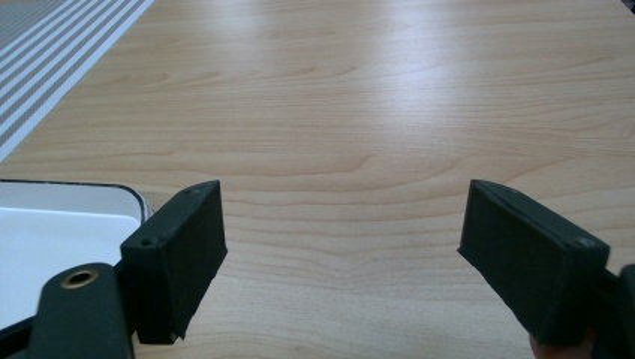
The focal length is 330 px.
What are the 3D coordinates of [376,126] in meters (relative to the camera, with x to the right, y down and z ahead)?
(0.040, -0.035, 0.213)

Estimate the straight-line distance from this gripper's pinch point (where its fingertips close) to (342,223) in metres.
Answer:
0.06

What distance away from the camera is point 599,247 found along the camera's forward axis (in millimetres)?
61

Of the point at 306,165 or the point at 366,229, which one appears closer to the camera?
the point at 366,229

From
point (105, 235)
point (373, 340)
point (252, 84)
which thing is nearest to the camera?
point (373, 340)

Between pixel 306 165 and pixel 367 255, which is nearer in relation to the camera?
pixel 367 255

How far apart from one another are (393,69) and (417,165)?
9.8 centimetres

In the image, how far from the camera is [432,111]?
21.4 centimetres

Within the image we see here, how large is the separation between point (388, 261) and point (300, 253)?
0.142ft

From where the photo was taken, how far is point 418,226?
0.16 m

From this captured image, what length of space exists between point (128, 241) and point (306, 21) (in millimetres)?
303

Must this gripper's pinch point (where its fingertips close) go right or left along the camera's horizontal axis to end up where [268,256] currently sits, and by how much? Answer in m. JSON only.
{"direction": "left", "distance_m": 0.033}

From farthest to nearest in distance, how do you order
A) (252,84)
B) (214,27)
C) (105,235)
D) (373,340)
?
(214,27), (252,84), (105,235), (373,340)

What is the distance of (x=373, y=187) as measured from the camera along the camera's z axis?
0.18 metres

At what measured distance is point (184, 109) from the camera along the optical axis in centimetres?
25.3

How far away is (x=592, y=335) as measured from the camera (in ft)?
0.22

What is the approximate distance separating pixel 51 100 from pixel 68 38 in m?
0.13

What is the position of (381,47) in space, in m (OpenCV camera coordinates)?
(0.054, -0.112, 0.271)

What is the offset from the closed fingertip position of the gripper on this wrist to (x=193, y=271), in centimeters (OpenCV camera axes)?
(-3.8, 1.3, -3.6)

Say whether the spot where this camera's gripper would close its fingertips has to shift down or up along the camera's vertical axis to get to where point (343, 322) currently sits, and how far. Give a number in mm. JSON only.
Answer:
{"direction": "down", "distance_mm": 54}

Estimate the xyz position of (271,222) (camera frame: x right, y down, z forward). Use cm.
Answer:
(-2.4, 2.3, 17.8)

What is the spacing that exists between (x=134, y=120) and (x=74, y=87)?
4.03 inches

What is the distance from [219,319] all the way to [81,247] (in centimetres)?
9.3

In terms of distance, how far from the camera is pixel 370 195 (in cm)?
18.0

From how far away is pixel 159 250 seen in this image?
0.211 ft

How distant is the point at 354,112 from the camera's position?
0.22 m

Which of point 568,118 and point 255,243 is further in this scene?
point 568,118
